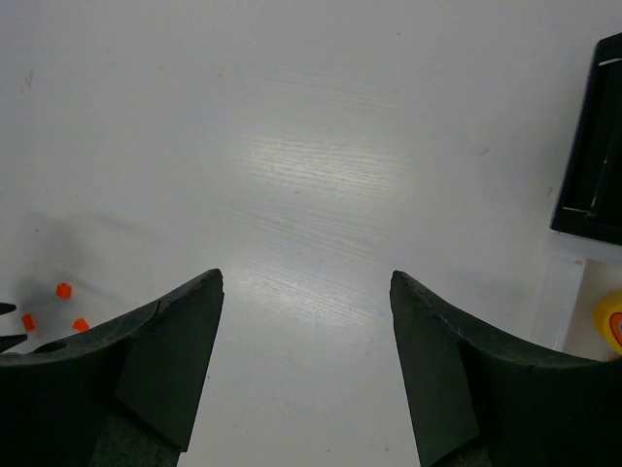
measured distance point x=431, y=445 to the black bin @ x=593, y=146: 8.7 in
spatial distance point x=393, y=292 to point x=143, y=199: 15.0 in
estimated depth of point x=431, y=445: 3.7 in
d(point x=177, y=209, point x=466, y=116): 11.9 in
the black bin @ x=593, y=146 z distance from camera: 9.0 in
larger camera distance point x=393, y=292 or point x=367, y=444: Point x=367, y=444
